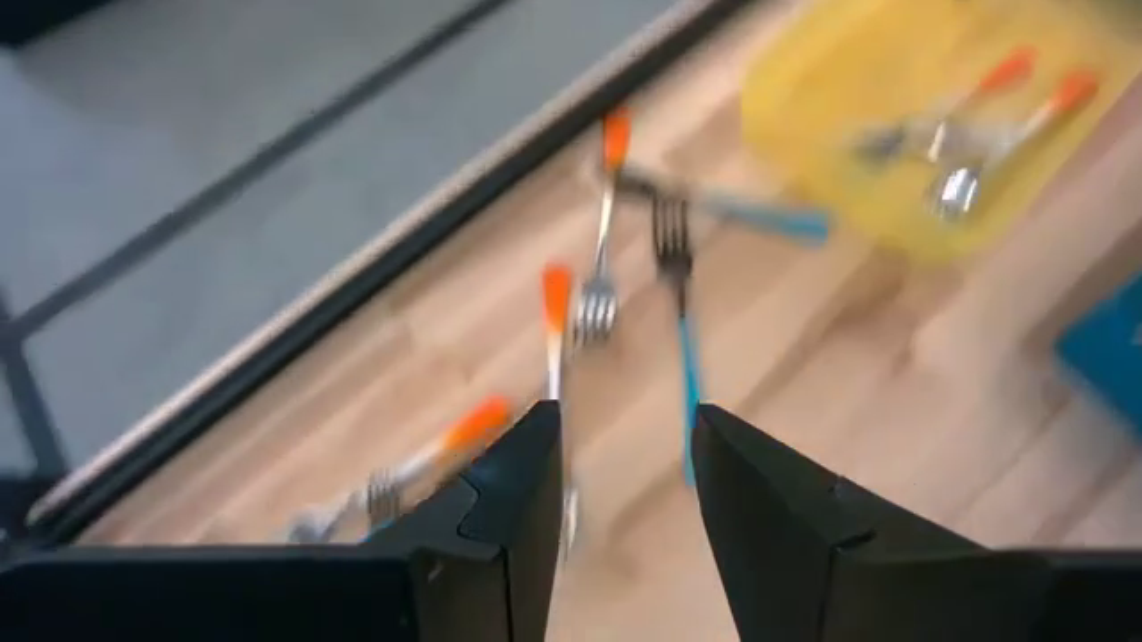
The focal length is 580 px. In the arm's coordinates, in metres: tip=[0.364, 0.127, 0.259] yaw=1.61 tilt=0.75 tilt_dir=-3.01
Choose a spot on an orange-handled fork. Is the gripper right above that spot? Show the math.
Orange-handled fork: pixel (557, 330)
Spot straight below the gripper: (634, 523)
Offset right in the picture ≈ -0.047 m
Offset up in the picture ≈ 0.127 m
Picture right, in the arm's axes = (cos(yaw), sin(yaw)) = (cos(1.61), sin(1.61)) = (-0.039, 0.999)
Picture up, in the arm's axes = (-sin(yaw), cos(yaw)) = (-0.999, -0.039)
Move = offset right × picture right + offset up × picture up = -0.047 × (-0.039, 0.999) + 0.127 × (-0.999, -0.039) = (-0.125, -0.052) m
Goal = tip + move = (0.364, 0.127) + (-0.125, -0.052) = (0.239, 0.075) m
Length of the move = √((-0.125)² + (-0.052)²) = 0.135 m
Lined up (within 0.02 m)? 0.135 ≥ 0.02, so no
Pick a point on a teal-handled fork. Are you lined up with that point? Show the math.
Teal-handled fork: pixel (680, 305)
Spot straight below the gripper: (634, 523)
Offset right in the picture ≈ 0.038 m
Offset up in the picture ≈ 0.140 m
Picture right, in the arm's axes = (cos(yaw), sin(yaw)) = (cos(1.61), sin(1.61)) = (-0.039, 0.999)
Picture up, in the arm's axes = (-sin(yaw), cos(yaw)) = (-0.999, -0.039)
Move = offset right × picture right + offset up × picture up = 0.038 × (-0.039, 0.999) + 0.140 × (-0.999, -0.039) = (-0.141, 0.033) m
Goal = tip + move = (0.364, 0.127) + (-0.141, 0.033) = (0.223, 0.160) m
Length of the move = √((-0.141)² + 0.033²) = 0.145 m
Lined up (within 0.02 m)? 0.145 ≥ 0.02, so no
